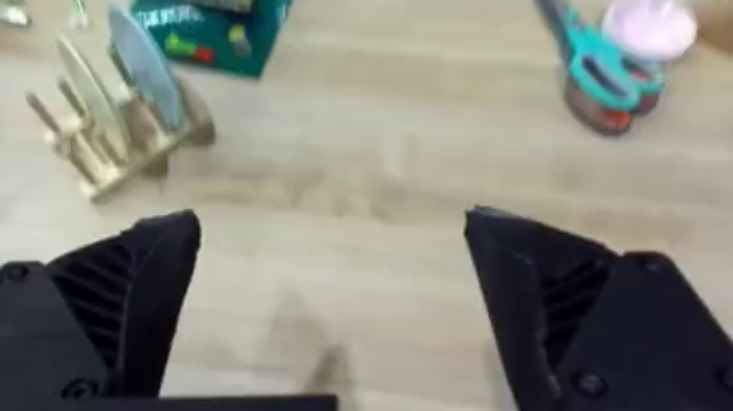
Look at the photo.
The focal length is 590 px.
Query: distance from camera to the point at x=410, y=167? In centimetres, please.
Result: Maybe 51.6 centimetres.
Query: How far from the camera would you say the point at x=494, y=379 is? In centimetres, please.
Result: Around 44.2 centimetres.
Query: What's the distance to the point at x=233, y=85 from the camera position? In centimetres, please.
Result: Close to 55.2 centimetres.
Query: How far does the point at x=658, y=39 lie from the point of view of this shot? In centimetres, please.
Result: I'd say 56.5 centimetres.
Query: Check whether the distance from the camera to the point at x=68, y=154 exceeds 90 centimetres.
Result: No
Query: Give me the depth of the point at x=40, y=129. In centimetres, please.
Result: The camera is 52.6 centimetres from the point at x=40, y=129.
